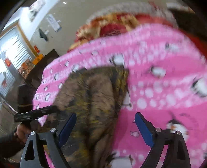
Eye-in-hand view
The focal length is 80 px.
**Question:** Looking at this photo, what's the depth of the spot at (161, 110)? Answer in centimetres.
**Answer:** ~10.6 cm

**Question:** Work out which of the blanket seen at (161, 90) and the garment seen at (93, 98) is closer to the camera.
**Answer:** the blanket

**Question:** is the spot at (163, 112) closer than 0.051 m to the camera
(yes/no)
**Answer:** no

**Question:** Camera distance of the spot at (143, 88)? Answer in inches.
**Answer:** ~5.9 in

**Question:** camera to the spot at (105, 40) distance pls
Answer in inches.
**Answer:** ~15.1 in

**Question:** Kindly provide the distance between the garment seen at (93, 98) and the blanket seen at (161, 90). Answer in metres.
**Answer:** ~0.140 m

